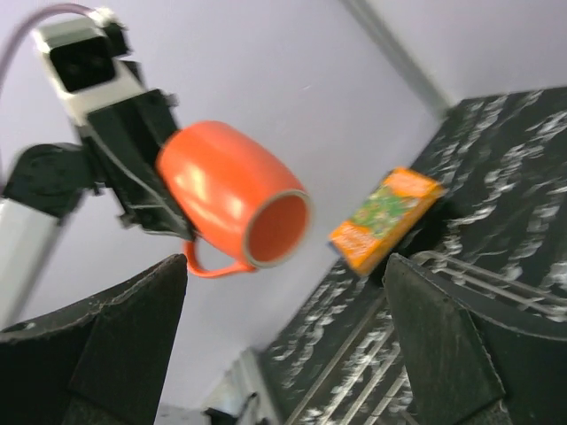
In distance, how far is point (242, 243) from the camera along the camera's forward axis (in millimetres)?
203

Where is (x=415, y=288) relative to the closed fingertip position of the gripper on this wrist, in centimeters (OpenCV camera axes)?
(4.4, 0.4, -3.6)

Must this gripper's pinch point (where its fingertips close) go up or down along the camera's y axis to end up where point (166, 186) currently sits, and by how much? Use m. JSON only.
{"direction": "up", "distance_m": 0.040}

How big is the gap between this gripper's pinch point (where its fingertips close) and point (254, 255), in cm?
6.7

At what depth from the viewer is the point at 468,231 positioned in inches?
21.11

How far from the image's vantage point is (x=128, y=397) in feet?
0.314

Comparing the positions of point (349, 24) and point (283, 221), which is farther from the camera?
point (349, 24)

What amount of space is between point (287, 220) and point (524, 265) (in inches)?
14.67

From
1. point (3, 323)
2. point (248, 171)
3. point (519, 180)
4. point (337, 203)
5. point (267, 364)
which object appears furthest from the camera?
point (337, 203)

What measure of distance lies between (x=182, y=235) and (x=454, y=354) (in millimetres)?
191

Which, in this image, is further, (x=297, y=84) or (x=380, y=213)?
(x=297, y=84)

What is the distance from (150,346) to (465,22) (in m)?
0.711

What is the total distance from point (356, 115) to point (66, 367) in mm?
769

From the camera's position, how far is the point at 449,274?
1.684ft

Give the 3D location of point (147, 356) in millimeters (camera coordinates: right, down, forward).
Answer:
(-44, 44, 108)

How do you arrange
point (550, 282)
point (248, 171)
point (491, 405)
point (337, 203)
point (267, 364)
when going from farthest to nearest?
point (337, 203) > point (267, 364) > point (550, 282) > point (248, 171) > point (491, 405)

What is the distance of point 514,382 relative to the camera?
0.063 meters

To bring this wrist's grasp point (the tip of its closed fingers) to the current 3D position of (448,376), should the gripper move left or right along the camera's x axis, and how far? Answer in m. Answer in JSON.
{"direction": "right", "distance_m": 0.044}

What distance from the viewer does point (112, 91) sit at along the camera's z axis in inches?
10.72

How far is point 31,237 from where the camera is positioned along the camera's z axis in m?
0.325

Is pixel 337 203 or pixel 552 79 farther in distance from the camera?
pixel 337 203

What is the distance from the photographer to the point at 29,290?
0.346 meters

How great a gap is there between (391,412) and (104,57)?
1.650 feet

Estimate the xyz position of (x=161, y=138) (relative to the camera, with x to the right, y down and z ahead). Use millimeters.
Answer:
(-95, -59, 263)

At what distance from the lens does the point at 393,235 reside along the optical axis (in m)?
0.588

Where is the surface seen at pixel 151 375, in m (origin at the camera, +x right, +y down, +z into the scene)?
(-0.044, 0.051, 0.110)

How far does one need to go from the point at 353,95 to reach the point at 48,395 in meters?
0.776
